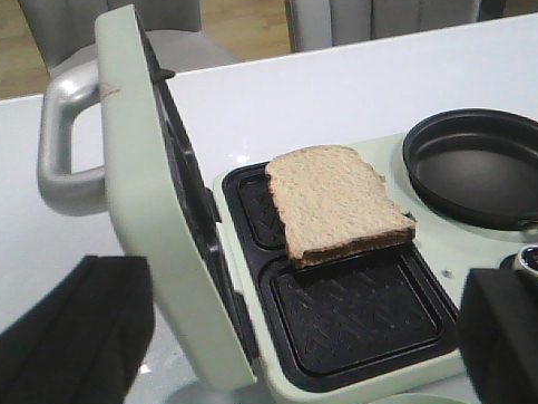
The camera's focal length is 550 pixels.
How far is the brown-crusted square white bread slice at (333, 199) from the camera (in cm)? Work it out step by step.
Real span ≈ 9.7 cm
Edge pixels: (278, 213), (385, 187)
Span in pixels = √((385 - 278)² + (213 - 187)²) = 110 px
Distance = focal length · real span / span in pixels = 550 · 9.7 / 110 = 48.5 cm
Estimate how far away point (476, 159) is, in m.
0.552
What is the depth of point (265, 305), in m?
0.415
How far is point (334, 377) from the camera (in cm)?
36.4
